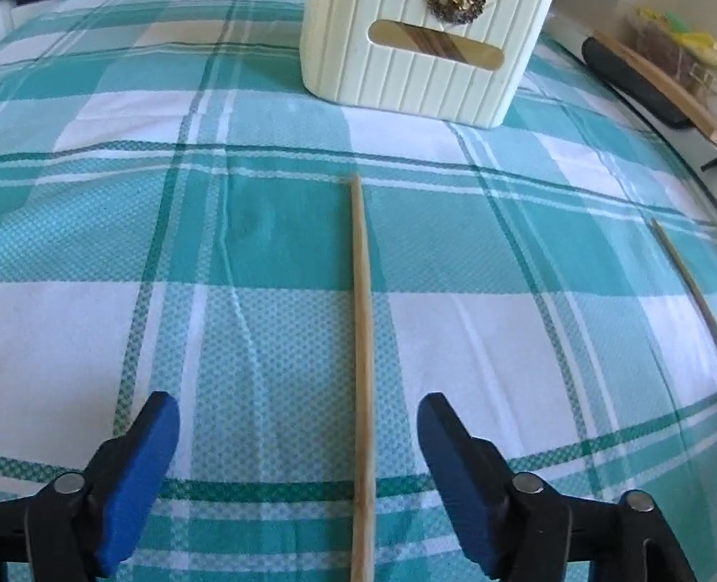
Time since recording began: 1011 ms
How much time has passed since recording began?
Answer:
1011 ms have passed since recording began.
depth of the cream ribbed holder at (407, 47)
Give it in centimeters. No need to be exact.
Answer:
Measured from the camera, the cream ribbed holder at (407, 47) is 24 cm away.
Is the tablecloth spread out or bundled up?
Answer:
The tablecloth is spread out over the surface.
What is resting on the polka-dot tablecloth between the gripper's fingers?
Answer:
The tablecloth is actually plaid rather than polka-dot, and a thin wooden stick lies on it there.
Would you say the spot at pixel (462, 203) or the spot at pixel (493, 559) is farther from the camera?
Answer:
As for the spot at pixel (462, 203) and the spot at pixel (493, 559), the farther away is the spot at pixel (462, 203).
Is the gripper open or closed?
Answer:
The gripper is open, with its two fingers spread apart.
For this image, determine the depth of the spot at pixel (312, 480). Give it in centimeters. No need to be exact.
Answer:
The spot at pixel (312, 480) sits 12 cm from the camera.
